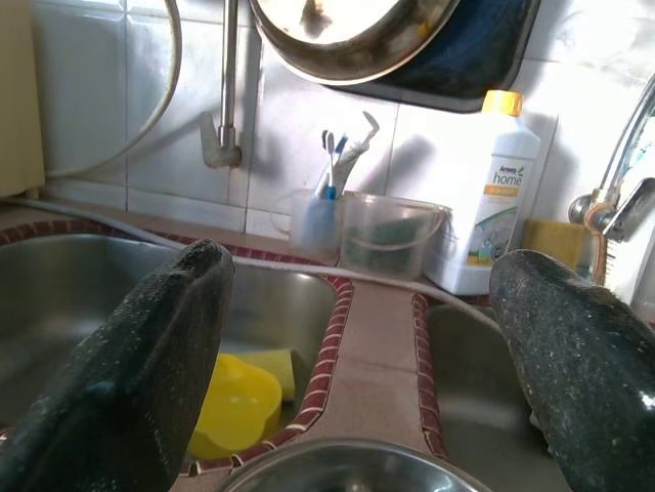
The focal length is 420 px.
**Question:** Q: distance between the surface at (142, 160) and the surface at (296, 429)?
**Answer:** around 49.5 centimetres

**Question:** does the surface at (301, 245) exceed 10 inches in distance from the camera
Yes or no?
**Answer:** yes

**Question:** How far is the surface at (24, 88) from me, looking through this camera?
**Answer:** around 55.0 centimetres

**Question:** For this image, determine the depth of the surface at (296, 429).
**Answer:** around 24.5 centimetres

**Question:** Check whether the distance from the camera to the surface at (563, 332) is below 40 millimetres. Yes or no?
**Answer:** no

